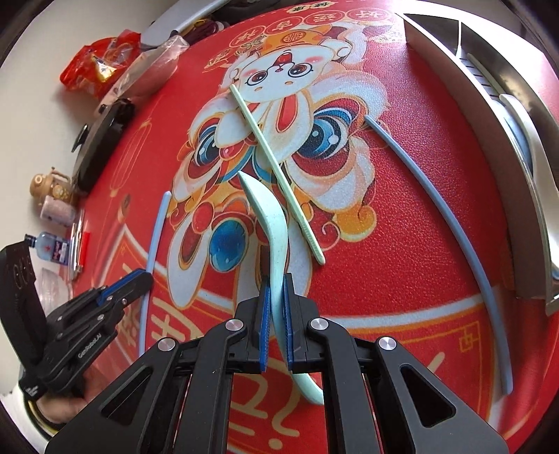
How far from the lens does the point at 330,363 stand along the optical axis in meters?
0.057

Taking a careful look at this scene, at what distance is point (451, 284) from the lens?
87 mm

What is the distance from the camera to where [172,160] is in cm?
21.9

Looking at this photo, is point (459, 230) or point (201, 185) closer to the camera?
point (459, 230)

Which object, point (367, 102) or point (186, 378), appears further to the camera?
point (367, 102)

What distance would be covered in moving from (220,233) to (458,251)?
160mm

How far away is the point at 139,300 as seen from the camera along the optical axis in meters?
0.184

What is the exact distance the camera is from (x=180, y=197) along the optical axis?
0.193 metres

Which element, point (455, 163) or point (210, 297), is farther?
point (210, 297)

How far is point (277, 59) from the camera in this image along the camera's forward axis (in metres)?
0.200

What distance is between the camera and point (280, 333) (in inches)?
3.92

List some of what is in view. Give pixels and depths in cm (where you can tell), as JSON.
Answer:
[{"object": "green spoon", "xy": [271, 224], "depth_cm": 11.1}, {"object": "steel tray", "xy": [517, 196]}]

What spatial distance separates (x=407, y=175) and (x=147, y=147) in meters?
0.327

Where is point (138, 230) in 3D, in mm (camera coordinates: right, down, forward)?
(-157, -2, 213)

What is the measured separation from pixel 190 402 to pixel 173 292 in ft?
0.459

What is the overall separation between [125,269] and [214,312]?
15.1 centimetres

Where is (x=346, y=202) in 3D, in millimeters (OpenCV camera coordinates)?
(43, -18, 125)

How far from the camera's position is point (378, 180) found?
12.0cm
